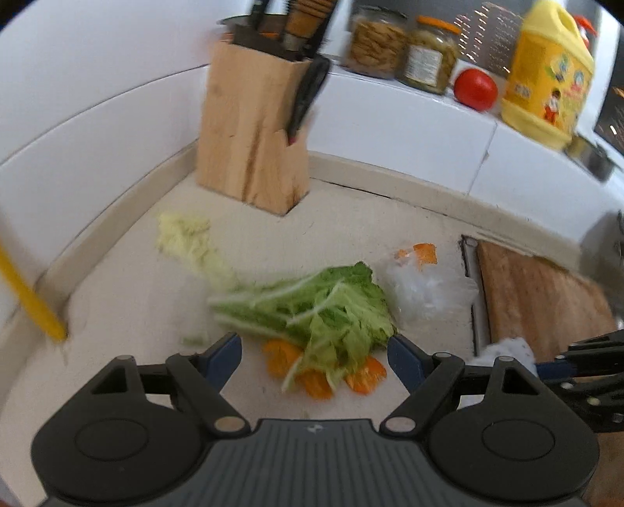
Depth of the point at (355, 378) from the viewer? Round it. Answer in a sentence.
In camera coordinates, the point at (355, 378) has a depth of 22 centimeters.
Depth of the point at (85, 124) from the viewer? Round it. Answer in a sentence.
In camera coordinates, the point at (85, 124) has a depth of 21 centimeters.
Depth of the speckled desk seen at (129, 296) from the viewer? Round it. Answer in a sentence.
In camera coordinates, the speckled desk seen at (129, 296) has a depth of 25 centimeters.
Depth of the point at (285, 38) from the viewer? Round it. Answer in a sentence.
In camera coordinates, the point at (285, 38) has a depth of 21 centimeters.
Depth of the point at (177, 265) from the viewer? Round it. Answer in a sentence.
In camera coordinates, the point at (177, 265) has a depth of 29 centimeters.
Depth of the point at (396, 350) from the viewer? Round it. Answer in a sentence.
In camera coordinates, the point at (396, 350) has a depth of 13 centimeters.
